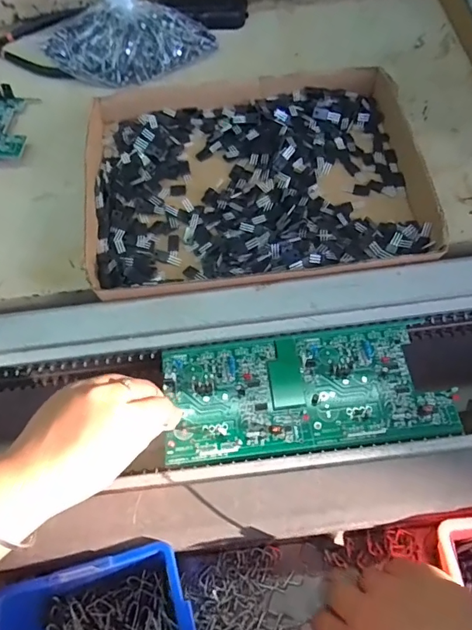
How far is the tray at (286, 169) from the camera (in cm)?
44.8
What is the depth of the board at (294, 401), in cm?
36.0
